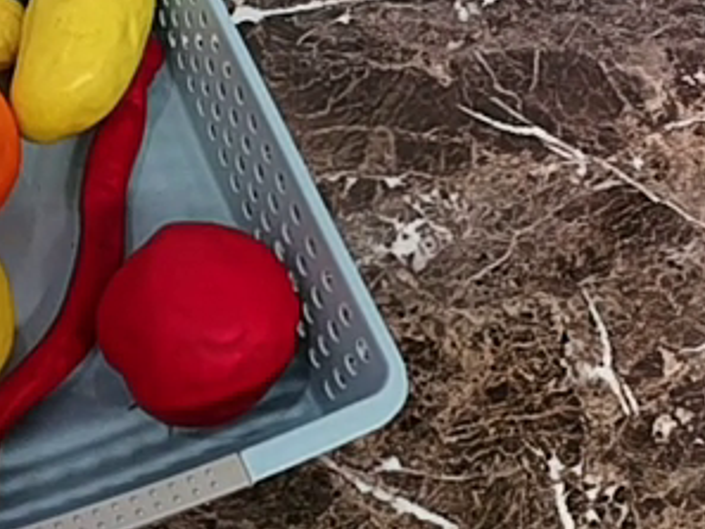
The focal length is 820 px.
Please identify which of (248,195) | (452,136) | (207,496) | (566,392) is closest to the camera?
(207,496)

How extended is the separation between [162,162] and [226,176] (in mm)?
35

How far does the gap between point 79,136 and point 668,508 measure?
1.106 ft

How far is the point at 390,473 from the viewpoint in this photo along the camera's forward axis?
34.9cm

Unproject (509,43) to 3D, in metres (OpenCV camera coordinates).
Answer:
(0.097, -0.134, 0.480)

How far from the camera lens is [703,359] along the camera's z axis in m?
0.410

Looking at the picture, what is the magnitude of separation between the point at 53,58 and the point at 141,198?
3.10 inches

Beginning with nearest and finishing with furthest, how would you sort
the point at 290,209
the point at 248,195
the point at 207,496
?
the point at 207,496 → the point at 290,209 → the point at 248,195

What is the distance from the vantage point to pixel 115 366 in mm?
299

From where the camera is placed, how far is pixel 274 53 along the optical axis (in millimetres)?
435

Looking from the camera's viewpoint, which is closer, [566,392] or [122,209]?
[122,209]

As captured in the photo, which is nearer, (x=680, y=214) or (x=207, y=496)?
(x=207, y=496)

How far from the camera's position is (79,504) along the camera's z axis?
30.4 cm

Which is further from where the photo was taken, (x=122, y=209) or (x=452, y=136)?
(x=452, y=136)

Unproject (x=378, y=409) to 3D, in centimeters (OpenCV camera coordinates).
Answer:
(0.9, 4.9, 27.3)

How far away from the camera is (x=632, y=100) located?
484mm

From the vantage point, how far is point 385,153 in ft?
1.384

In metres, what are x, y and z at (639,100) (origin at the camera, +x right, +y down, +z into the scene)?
(0.182, -0.100, 0.485)

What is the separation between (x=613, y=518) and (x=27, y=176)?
0.318m

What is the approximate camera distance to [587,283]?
1.360ft

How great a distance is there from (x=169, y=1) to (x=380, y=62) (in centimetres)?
12.8

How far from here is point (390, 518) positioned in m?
0.339

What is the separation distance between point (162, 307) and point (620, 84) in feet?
1.109
